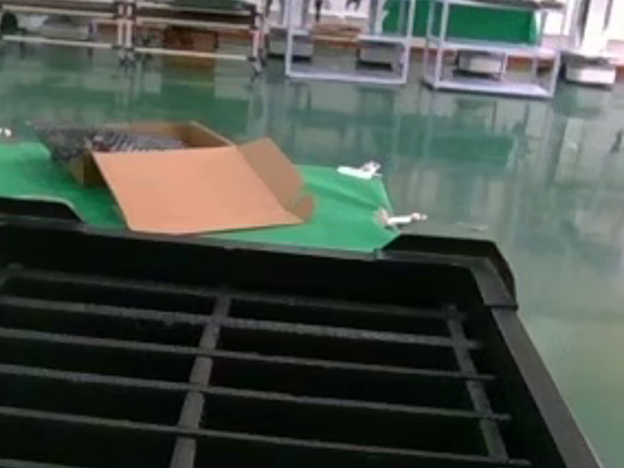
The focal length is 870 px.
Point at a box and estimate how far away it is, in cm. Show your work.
Pixel: (216, 185)
Edge pixels: (78, 179), (299, 179)
Size in pixels = 299 - 78 = 221 px
Physical size ≈ 31.5 cm
Depth = focal length × physical size / size in pixels = 870 × 31.5 / 221 = 124.0 cm
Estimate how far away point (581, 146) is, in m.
5.222
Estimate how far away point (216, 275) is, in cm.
54.1
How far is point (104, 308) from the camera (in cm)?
49.7
